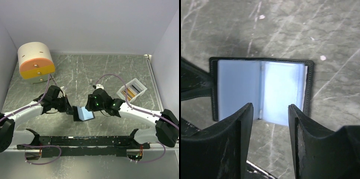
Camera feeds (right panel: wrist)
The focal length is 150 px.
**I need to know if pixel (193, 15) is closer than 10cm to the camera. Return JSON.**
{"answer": false}

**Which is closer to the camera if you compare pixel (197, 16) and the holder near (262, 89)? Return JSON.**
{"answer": "holder near (262, 89)"}

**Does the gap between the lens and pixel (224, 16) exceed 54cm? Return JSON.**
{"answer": false}

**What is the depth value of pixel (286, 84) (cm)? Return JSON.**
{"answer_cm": 21.6}

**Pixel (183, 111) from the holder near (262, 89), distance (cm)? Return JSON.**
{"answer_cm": 22.4}

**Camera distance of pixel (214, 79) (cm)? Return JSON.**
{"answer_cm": 20.9}

